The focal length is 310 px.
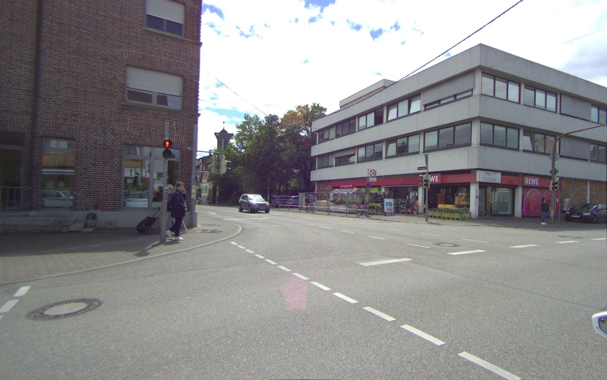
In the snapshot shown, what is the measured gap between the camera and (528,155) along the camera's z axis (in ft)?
83.0

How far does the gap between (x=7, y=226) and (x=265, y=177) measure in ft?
134

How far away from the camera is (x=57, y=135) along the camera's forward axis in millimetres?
11087

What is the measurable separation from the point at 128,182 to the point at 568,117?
114 feet

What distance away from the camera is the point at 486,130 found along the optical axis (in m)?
27.4

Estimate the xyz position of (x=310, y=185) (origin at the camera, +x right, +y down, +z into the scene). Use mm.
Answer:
(737, -1076, 52879)

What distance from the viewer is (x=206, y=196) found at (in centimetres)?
6835

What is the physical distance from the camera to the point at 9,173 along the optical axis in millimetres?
13975

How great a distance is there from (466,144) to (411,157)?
524cm

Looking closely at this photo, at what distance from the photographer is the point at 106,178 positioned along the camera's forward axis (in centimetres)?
1171

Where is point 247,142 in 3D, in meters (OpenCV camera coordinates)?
(-10.41, -8.41, 55.43)

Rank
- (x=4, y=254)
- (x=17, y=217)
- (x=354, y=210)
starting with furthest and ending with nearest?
(x=354, y=210) > (x=17, y=217) > (x=4, y=254)

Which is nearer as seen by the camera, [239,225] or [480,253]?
[480,253]

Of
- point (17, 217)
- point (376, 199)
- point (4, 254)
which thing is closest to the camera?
point (4, 254)

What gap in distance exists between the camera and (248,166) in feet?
156

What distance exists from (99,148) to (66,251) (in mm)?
5662

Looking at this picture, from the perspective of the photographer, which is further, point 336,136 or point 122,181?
point 336,136

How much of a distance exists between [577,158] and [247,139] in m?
45.0

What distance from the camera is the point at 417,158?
2760cm

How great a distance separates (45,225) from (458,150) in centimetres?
2467

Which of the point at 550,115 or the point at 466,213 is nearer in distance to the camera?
the point at 466,213

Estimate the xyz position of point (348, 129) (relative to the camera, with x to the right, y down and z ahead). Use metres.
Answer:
(5.41, -7.61, 39.35)

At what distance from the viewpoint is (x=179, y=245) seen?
8.27 meters
